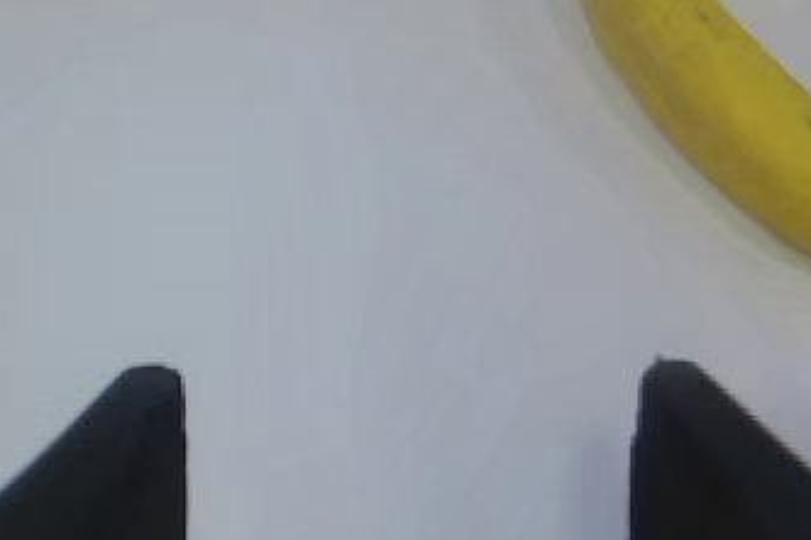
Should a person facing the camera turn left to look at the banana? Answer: Yes.
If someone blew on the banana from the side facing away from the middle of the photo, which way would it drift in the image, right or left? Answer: Left.
